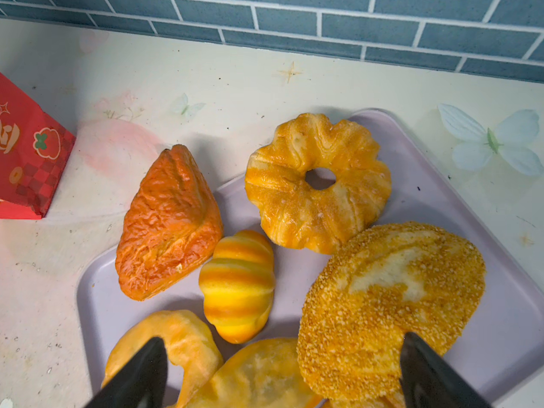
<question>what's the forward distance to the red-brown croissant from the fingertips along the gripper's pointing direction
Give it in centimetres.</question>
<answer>Estimated 16.1 cm.</answer>
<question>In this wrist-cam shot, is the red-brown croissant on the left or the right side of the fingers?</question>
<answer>Left, as far as I can tell.</answer>
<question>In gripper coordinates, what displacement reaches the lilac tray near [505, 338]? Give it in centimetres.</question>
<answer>Move 19.6 cm right, 13.3 cm down and 10.2 cm forward.</answer>
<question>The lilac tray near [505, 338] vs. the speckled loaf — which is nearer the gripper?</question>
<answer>The closer one is the speckled loaf.</answer>
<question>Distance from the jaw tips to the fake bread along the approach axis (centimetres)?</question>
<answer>Something like 12.1 cm.</answer>
